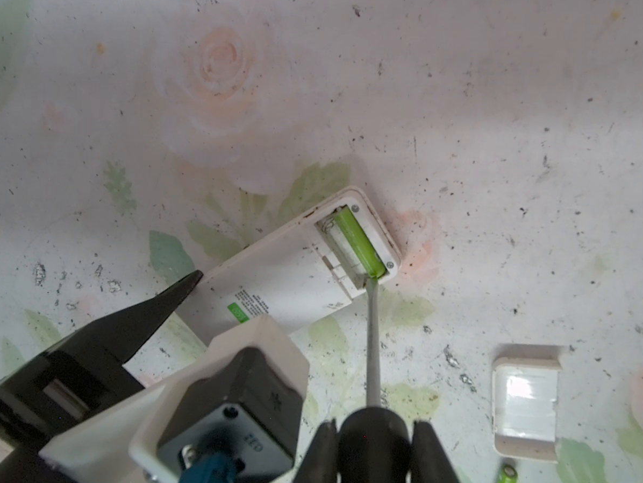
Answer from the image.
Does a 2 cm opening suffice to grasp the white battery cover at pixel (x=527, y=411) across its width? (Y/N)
N
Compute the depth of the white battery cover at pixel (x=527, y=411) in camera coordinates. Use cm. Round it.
21
